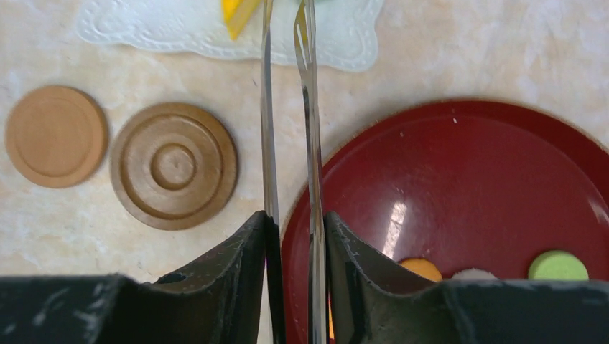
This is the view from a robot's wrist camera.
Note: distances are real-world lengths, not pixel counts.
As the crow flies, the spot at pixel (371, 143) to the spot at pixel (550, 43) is 17 cm.
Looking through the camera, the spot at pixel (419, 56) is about 26 cm away.
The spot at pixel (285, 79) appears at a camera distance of 27 cm.
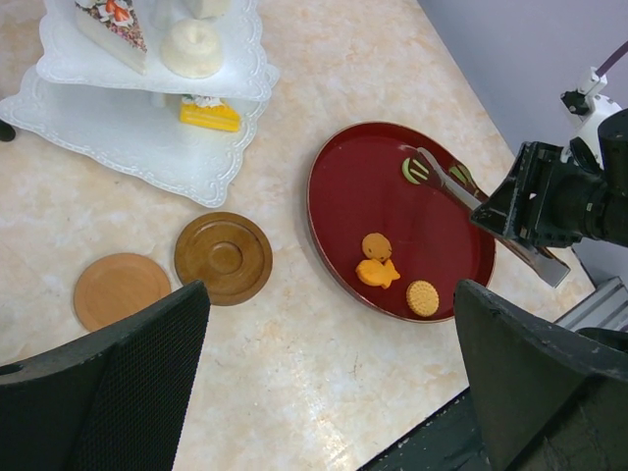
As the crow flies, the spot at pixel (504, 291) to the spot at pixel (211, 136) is 48 cm.
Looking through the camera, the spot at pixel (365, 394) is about 49 cm away.
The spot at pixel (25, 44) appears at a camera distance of 50 cm.
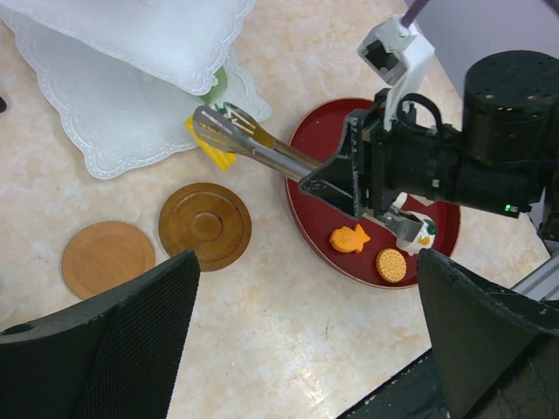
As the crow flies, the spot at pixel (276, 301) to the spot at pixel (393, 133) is 26 cm.
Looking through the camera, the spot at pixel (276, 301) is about 47 cm away.
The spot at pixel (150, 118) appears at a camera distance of 49 cm.
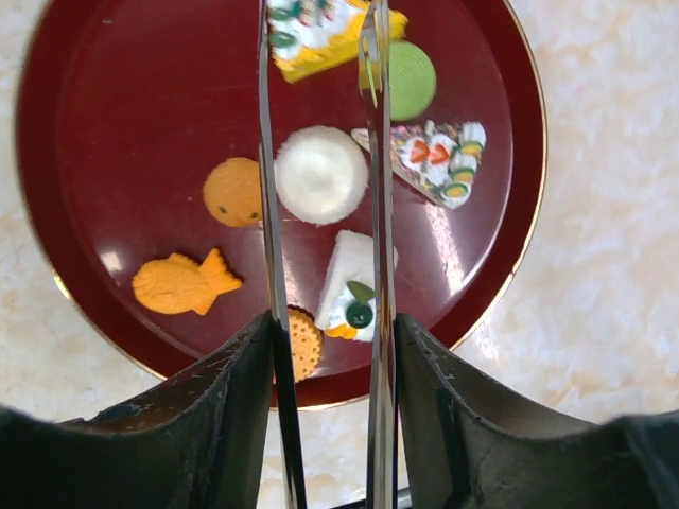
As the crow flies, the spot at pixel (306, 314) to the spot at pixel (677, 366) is 26 cm.
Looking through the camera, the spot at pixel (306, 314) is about 30 cm away.
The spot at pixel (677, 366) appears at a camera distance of 31 cm.
